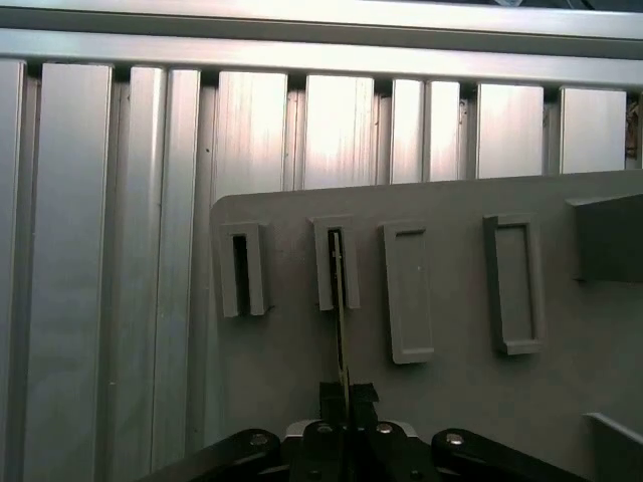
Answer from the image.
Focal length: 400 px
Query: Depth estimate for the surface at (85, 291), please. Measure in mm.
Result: 177
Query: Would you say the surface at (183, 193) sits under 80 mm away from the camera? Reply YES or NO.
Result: NO.
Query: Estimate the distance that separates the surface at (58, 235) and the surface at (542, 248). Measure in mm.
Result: 215
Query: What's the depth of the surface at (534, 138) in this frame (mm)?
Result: 183
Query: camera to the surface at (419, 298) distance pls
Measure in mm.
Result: 166
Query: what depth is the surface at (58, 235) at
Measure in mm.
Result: 177
